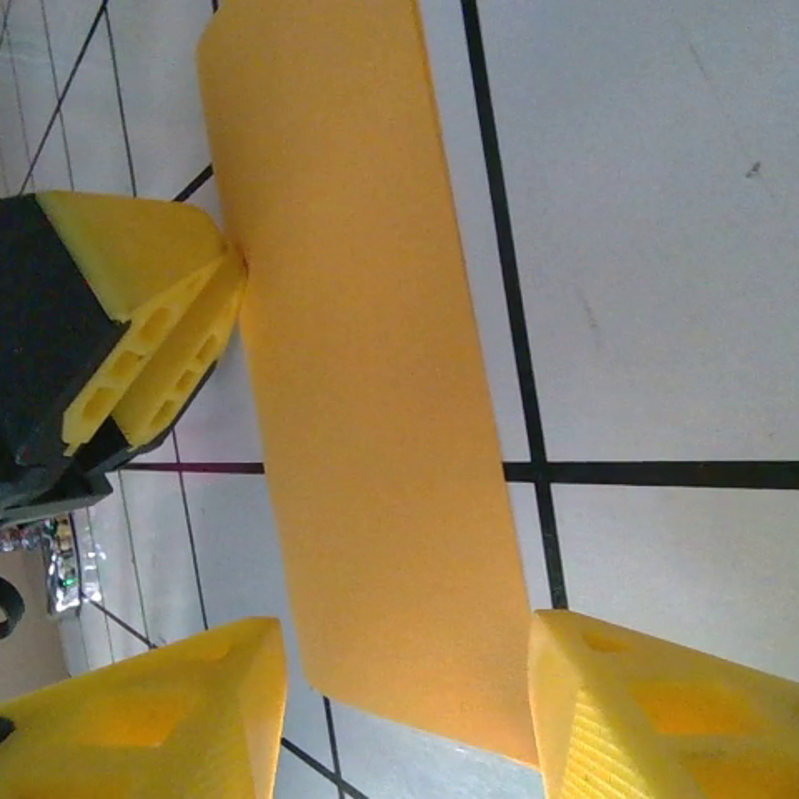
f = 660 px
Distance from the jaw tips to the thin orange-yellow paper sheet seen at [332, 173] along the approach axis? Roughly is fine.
about 0.10 m
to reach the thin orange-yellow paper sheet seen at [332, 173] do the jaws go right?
no
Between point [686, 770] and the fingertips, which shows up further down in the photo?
point [686, 770]
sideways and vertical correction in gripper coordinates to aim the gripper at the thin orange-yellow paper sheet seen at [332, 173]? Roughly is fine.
0.02 m to the left, 0.05 m up
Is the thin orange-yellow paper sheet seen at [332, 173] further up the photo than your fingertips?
yes
